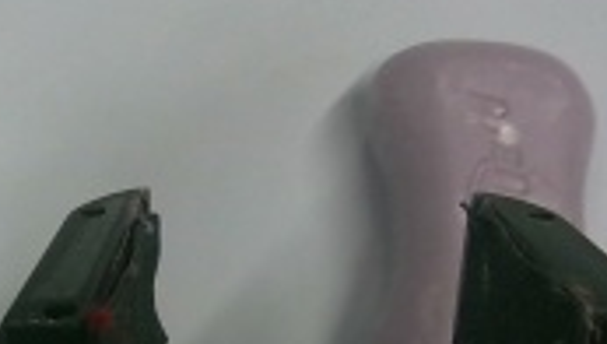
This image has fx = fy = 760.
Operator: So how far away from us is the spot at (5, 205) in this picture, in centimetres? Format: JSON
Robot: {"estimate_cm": 17.5}
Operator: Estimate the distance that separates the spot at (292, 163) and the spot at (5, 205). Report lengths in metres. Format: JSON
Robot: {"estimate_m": 0.070}
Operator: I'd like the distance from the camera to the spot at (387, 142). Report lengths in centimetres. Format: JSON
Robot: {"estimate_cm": 17.1}
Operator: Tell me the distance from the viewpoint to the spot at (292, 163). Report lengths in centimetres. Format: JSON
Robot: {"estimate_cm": 18.8}
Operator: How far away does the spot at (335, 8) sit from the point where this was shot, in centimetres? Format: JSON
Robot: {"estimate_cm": 20.8}
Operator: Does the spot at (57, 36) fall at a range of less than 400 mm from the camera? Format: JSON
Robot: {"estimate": true}
